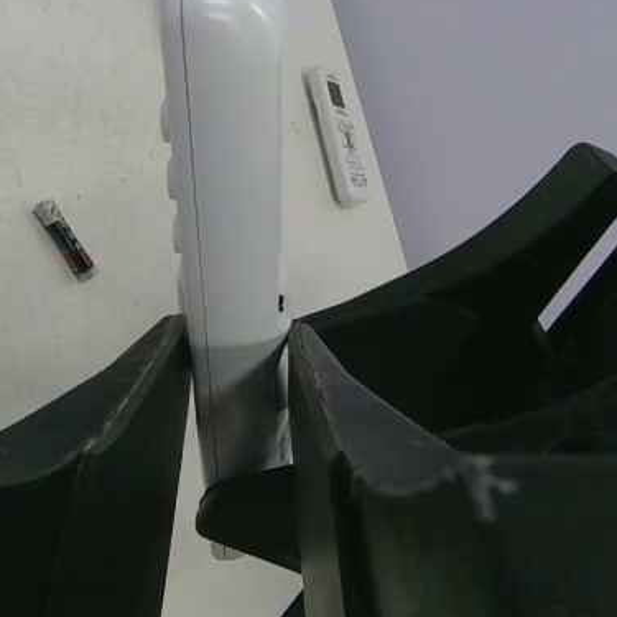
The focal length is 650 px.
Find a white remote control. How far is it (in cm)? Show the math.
Position in the image: (339, 142)
Edges: (321, 66), (355, 203)
Size in pixels = √((355 − 321)² + (203 − 66)²) = 141 px
Actual size ≈ 13.2 cm
Distance from the camera = focal length × actual size ÷ size in pixels = 650 × 13.2 ÷ 141 = 60.9 cm
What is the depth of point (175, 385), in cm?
12.3
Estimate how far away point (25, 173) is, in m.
0.31
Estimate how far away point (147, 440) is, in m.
0.10
